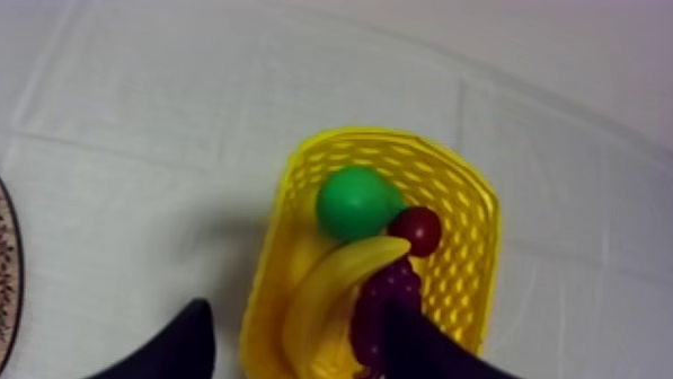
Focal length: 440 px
1. How far away does the small round red fruit sit from the point where this was shot (centimetres)? Roughly is fine.
37cm
2. How far away does the long yellow toy banana sit from the point where this was shot (centimetres)? Roughly is fine.
34cm
3. How far away does the green toy pear sit from the point where this was shot (centimetres)? Roughly is fine.
35cm
4. How far away does the yellow lattice-walled basket sit from the point where this was shot (centimetres)? Roughly is fine.
35cm
5. How wide is the small round red fruit from the gripper's point of view (centimetres)? Roughly is fine.
4cm
